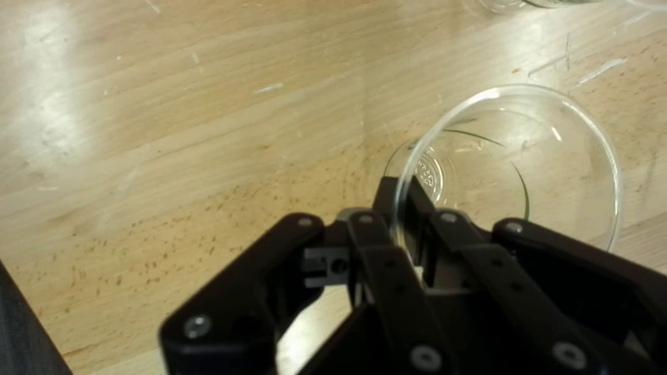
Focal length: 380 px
<question>I need to know which is nearer the camera, the point at (561, 195) or the point at (513, 236).</question>
<answer>the point at (513, 236)</answer>
<question>Length of the straight line joining the point at (77, 182) and the point at (195, 319)? Answer in millimetres.</question>
<answer>195 millimetres</answer>
<question>Less than 53 millimetres between the lens and the point at (195, 319)? Answer yes or no.</question>
<answer>no</answer>
<question>how far between the point at (568, 218) and the point at (513, 236)
Answer in millimetres.</question>
<answer>182 millimetres</answer>
<question>For this image, determine the depth of the point at (101, 352). Answer in millimetres.</question>
<answer>250 millimetres</answer>
<question>Would the point at (310, 54) be more than 180 millimetres from the camera in this shot? Answer yes or no.</question>
<answer>yes</answer>
